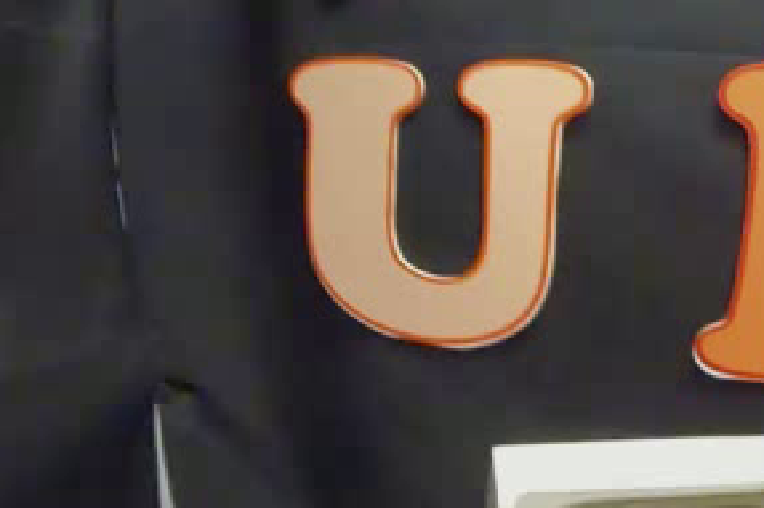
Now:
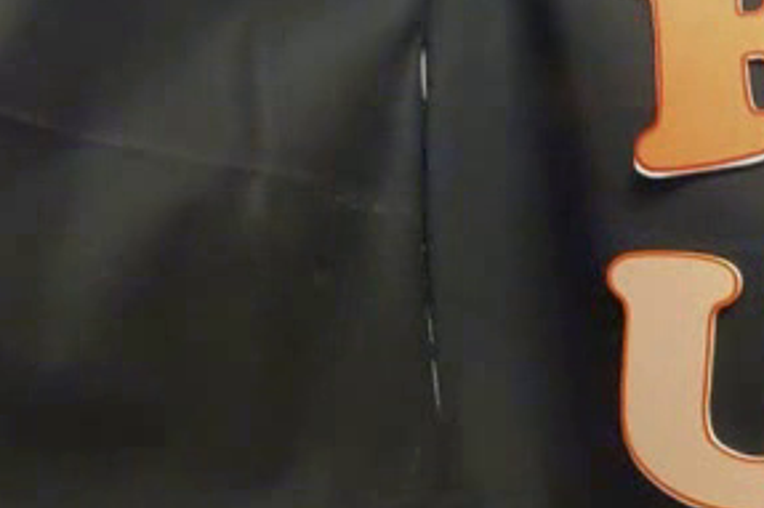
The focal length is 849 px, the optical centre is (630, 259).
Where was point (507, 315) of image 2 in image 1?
[192, 142]
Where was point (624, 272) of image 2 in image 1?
[307, 81]
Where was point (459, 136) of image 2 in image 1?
out of view
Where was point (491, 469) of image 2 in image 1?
[186, 308]
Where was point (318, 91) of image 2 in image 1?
out of view
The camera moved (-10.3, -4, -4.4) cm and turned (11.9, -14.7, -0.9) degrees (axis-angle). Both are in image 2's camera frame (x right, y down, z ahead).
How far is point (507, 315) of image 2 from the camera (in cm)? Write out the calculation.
Same point in image 1: (192, 142)
Lens distortion: too large to triangulate
Depth by eye ≈ 98.8 cm
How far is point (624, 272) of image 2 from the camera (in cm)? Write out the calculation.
Same point in image 1: (307, 81)
Lens distortion: too large to triangulate
Depth by eye ≈ 92.5 cm
